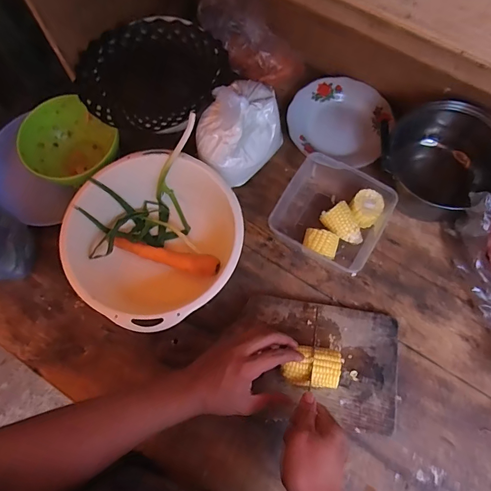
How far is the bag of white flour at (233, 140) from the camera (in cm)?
59.7
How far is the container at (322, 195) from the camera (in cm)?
61.6
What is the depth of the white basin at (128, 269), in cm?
57.2
